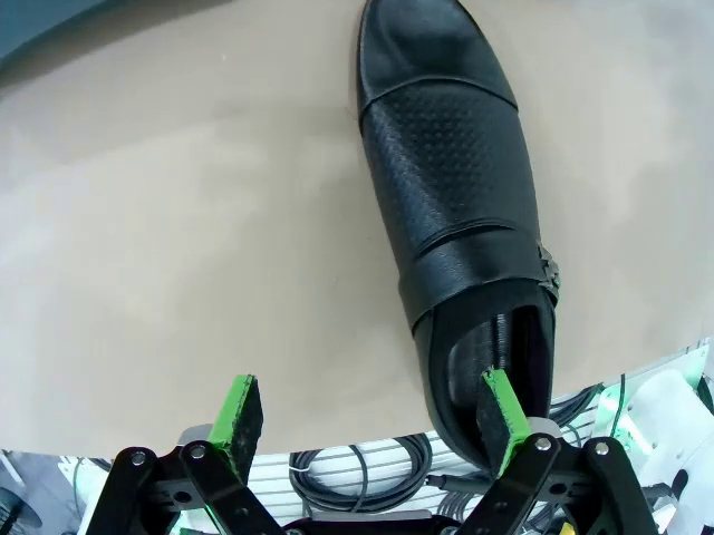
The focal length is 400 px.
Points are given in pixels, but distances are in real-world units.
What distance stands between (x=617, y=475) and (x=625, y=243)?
228 mm

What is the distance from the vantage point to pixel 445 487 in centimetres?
47.1

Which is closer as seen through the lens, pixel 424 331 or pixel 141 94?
pixel 424 331

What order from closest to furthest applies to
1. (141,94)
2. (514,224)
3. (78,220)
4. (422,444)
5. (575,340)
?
(514,224) < (141,94) < (78,220) < (575,340) < (422,444)

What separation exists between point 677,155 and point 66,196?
0.44m

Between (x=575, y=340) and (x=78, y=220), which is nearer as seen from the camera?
(x=78, y=220)

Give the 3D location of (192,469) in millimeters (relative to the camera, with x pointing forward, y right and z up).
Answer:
(85, -40, -49)

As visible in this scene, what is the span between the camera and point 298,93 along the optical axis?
208 mm

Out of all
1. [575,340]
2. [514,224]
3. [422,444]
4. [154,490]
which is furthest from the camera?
[422,444]

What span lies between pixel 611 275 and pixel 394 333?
168mm

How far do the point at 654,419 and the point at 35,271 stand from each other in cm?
70.7

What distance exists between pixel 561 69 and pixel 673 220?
152mm

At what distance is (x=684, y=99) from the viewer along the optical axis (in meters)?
0.21

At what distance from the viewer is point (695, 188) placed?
0.775 feet

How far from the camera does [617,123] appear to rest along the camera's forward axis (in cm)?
21.9

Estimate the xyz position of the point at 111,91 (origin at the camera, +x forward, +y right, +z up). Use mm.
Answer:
(197, -150, 110)

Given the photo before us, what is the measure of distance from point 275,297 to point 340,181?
8.2 cm

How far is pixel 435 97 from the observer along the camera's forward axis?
0.573 feet

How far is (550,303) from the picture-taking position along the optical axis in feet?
0.55

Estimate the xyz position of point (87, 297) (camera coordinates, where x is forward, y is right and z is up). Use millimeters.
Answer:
(239, -188, -18)

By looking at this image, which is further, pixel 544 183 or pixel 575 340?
pixel 575 340

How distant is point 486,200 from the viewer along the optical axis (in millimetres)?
164

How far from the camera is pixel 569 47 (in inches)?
7.97
